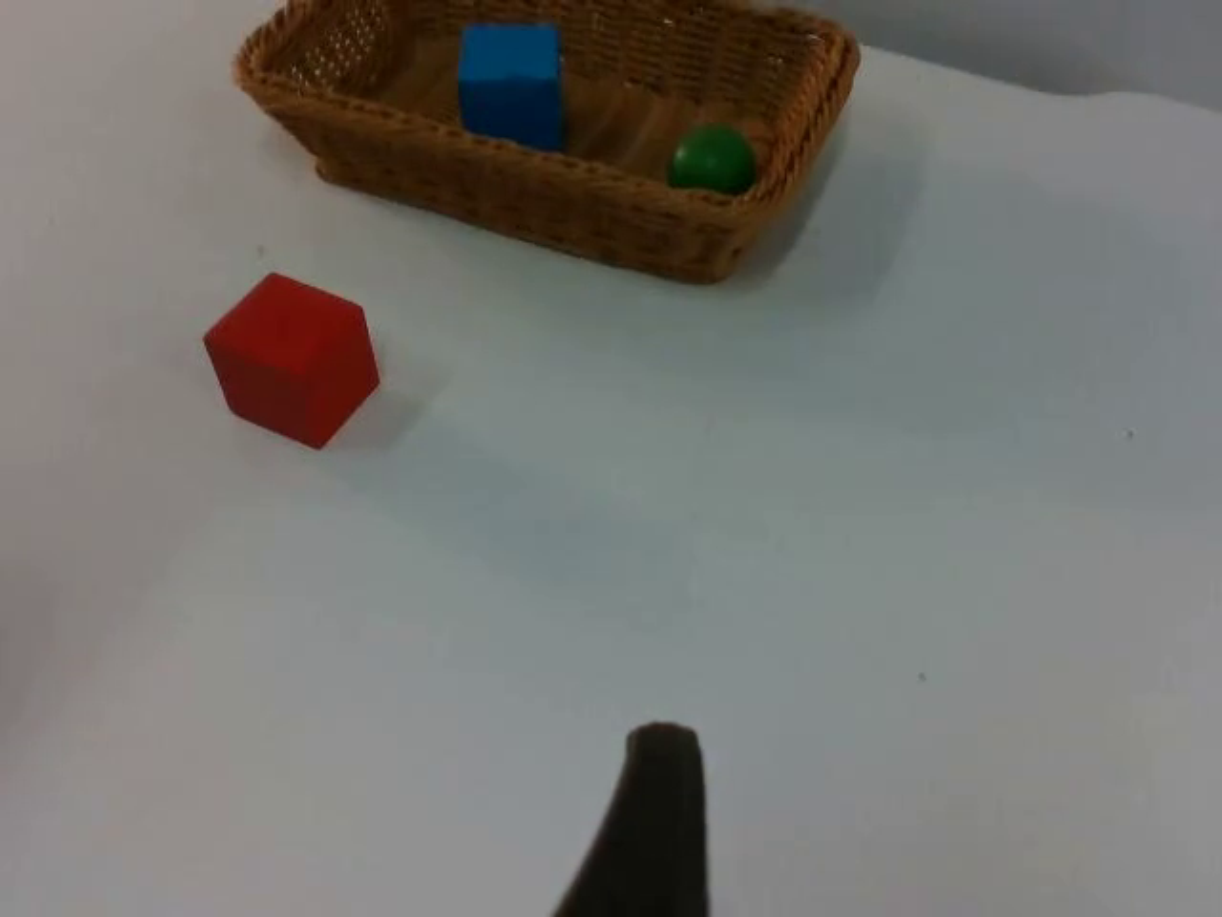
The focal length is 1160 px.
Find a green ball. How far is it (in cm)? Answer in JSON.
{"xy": [715, 159], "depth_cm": 57.1}
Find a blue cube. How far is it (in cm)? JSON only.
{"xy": [510, 83], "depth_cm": 59.1}
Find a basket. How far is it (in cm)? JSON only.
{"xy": [571, 213], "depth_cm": 57.2}
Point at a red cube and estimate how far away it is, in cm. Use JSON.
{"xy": [293, 358], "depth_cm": 48.3}
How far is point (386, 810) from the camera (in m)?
0.414
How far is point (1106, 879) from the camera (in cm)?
40.1
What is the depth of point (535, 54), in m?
0.605
